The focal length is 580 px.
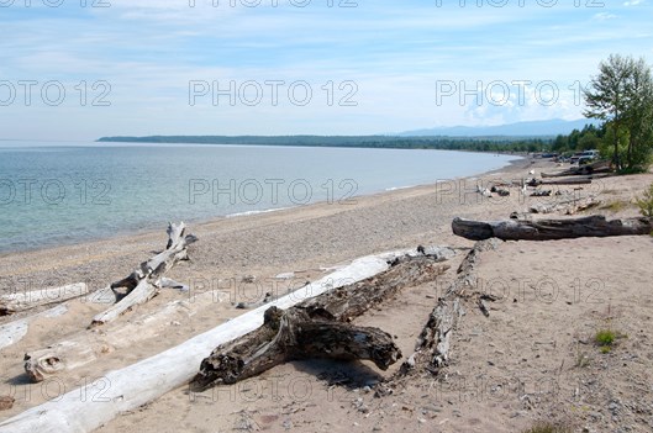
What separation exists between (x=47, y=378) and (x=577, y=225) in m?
11.2

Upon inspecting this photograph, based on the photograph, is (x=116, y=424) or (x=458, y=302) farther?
(x=458, y=302)

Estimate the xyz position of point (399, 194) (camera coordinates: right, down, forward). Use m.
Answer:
(4.78, -1.45, 38.09)

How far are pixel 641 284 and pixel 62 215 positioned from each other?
2761 cm

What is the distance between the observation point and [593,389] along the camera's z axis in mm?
5755

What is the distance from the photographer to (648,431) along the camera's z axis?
5.01 meters

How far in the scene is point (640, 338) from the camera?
6.93 m

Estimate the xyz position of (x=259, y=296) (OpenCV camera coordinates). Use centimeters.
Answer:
(-118, 143, 1020)

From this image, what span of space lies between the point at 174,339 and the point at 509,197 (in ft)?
74.1

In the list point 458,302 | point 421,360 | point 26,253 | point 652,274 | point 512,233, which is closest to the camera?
point 421,360

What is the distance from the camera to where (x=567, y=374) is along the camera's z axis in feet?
20.1

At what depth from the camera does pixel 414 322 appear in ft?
26.5

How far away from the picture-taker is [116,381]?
6.04 m

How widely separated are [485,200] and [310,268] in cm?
1708

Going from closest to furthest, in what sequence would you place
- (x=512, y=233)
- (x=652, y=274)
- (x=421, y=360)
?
(x=421, y=360), (x=652, y=274), (x=512, y=233)

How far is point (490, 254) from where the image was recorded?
1164cm

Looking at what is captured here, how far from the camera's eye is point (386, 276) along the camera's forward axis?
30.5 feet

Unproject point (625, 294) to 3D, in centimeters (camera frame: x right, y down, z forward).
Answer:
(449, 117, 881)

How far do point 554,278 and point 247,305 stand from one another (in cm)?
518

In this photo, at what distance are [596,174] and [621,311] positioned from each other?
30558 mm

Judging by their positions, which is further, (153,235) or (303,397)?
(153,235)

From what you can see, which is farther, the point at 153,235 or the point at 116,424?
the point at 153,235

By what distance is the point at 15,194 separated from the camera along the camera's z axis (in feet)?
133
